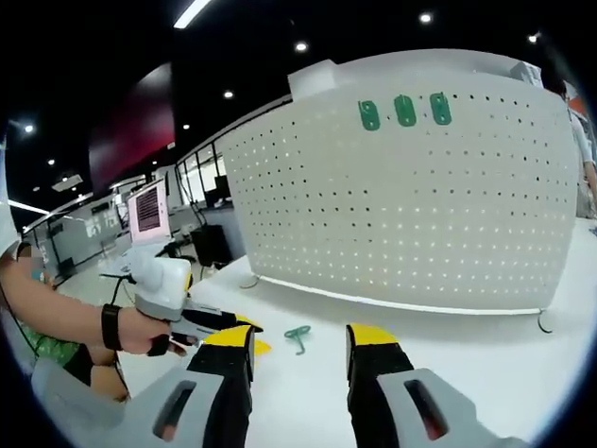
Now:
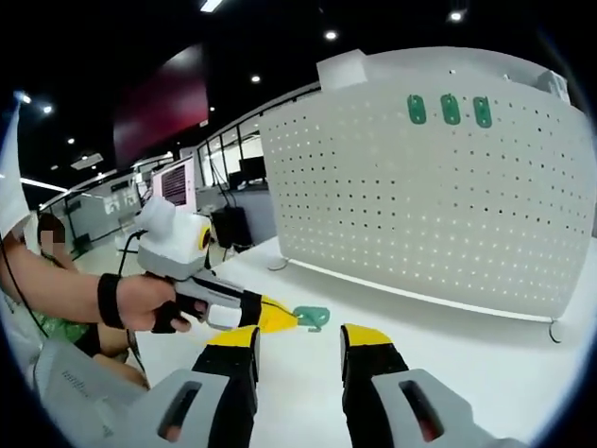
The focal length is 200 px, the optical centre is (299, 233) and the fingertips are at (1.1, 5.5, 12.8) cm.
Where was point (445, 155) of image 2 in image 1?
[403, 159]
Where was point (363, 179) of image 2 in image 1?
[328, 191]
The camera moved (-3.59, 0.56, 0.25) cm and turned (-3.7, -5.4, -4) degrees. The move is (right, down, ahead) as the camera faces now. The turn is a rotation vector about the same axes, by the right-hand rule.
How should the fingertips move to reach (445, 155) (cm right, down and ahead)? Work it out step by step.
Same point in image 1: (403, 159)
Lens distortion: too large to triangulate
Estimated depth ≈ 20.7 cm
Right of the camera ≈ 20.2 cm
Down from the camera ≈ -10.9 cm
Offset = (right, down, depth) - fingertips = (20.2, -10.9, 20.7) - (1.1, 5.5, 12.8) = (19.1, -16.4, 7.9) cm
Would the fingertips close on that exact spot? no
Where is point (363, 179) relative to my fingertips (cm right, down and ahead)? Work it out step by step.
Same point in image 1: (328, 191)
Lens distortion: too large to triangulate
Estimated depth ≈ 31.1 cm
Right of the camera ≈ 10.5 cm
Down from the camera ≈ -9.1 cm
Offset = (right, down, depth) - fingertips = (10.5, -9.1, 31.1) - (1.1, 5.5, 12.8) = (9.4, -14.6, 18.3) cm
Would the fingertips close on that exact spot? no
